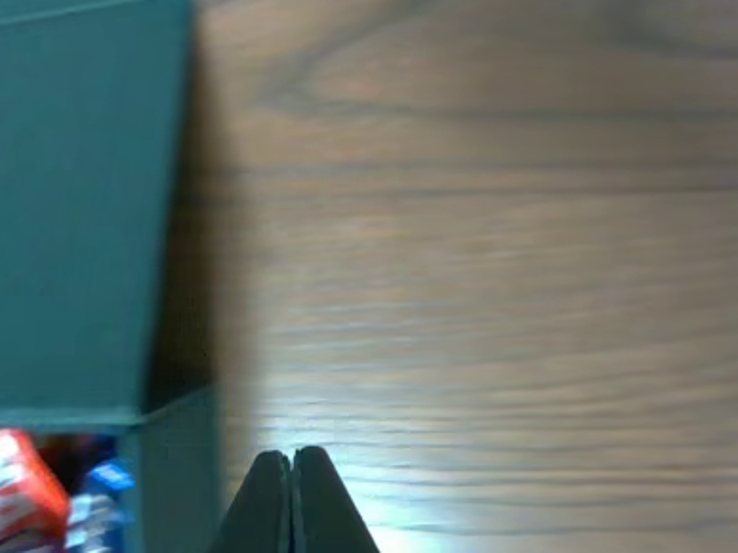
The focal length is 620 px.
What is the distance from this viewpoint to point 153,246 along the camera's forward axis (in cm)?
19.9

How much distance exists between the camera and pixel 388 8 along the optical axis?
0.25m

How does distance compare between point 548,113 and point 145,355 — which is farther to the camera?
point 548,113

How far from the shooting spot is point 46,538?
198mm

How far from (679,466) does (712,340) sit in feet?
0.16

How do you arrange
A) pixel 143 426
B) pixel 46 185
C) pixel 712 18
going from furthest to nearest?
pixel 712 18 → pixel 46 185 → pixel 143 426

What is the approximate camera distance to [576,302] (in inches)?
9.81

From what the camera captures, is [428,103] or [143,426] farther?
[428,103]

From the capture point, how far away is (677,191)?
247 millimetres

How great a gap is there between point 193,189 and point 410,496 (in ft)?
0.51

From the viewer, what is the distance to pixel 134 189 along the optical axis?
0.21 meters

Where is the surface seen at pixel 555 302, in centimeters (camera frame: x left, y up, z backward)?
(-7.0, -1.0, -25.0)

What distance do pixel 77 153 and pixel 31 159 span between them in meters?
0.02

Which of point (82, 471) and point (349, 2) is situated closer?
point (82, 471)

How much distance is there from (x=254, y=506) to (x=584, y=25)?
0.771 feet

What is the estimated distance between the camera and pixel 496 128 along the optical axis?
9.87 inches

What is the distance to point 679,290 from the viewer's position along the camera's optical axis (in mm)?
247

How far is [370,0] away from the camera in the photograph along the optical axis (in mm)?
253

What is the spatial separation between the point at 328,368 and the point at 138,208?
3.94 inches

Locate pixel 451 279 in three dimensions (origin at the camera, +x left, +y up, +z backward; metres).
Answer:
(-0.031, -0.001, -0.252)

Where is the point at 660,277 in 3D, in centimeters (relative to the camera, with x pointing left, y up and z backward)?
(-10.7, 0.0, -24.8)

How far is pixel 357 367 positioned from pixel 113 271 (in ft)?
0.34

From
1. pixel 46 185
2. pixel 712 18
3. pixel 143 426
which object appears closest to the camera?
pixel 143 426
